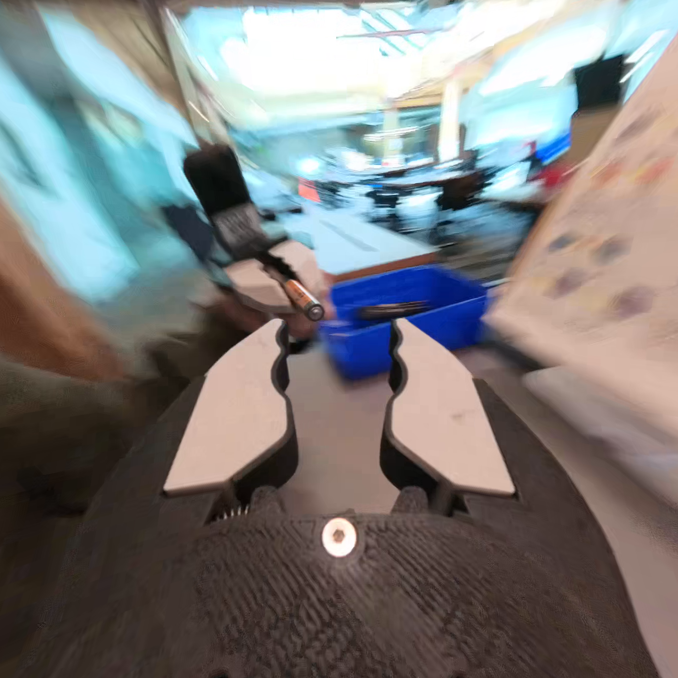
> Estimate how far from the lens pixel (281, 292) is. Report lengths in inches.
7.1 inches
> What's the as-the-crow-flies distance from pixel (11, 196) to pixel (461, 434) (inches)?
189.7 inches
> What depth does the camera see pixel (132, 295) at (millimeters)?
3681 millimeters
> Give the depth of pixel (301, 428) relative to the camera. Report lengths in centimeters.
42.3 centimeters
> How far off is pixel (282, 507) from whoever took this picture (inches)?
12.8 inches
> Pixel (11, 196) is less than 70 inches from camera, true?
nope
